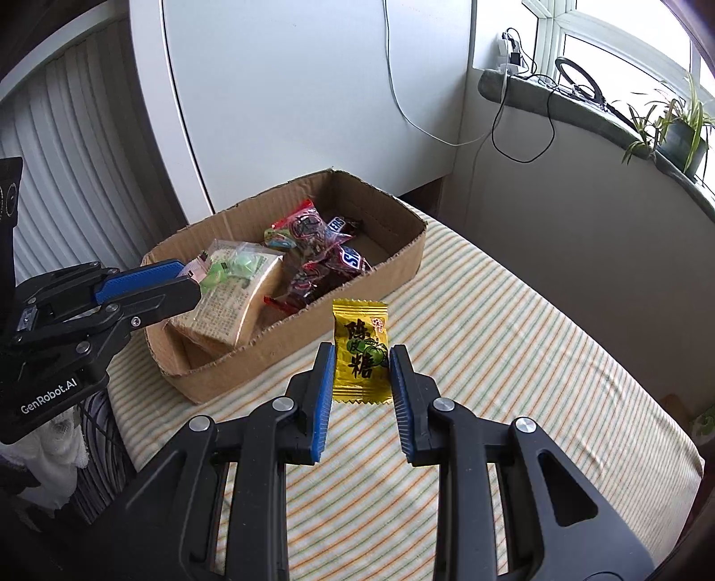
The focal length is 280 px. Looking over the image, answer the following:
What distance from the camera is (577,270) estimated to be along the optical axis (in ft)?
1.675

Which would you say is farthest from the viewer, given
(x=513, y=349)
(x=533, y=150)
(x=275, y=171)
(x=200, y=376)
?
(x=533, y=150)

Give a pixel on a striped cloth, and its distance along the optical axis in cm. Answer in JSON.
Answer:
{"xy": [491, 348], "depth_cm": 22.9}

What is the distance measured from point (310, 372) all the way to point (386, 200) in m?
0.223

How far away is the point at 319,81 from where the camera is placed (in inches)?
12.84

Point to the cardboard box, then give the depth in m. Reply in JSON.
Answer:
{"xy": [393, 263], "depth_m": 0.224}

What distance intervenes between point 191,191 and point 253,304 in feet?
0.679

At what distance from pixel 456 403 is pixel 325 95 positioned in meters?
0.431

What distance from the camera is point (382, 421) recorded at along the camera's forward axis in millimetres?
192

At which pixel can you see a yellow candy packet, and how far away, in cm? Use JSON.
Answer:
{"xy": [361, 353], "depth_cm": 11.8}

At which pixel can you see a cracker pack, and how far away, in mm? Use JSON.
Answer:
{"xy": [232, 295], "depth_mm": 218}

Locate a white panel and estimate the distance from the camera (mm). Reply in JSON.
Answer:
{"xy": [290, 89], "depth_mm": 309}

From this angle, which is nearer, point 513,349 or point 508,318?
point 513,349

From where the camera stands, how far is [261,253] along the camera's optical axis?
0.250 meters

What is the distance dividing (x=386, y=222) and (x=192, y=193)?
25.8 cm

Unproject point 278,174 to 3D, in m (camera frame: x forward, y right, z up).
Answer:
(0.390, -0.124, 0.166)

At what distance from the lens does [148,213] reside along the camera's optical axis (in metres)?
0.377

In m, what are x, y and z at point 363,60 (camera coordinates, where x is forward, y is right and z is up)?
(0.340, 0.008, 0.360)

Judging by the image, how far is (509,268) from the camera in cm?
69.0

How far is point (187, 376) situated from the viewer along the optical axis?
0.502ft

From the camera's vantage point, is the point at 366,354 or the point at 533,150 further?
the point at 533,150

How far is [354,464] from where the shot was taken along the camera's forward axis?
0.169 meters
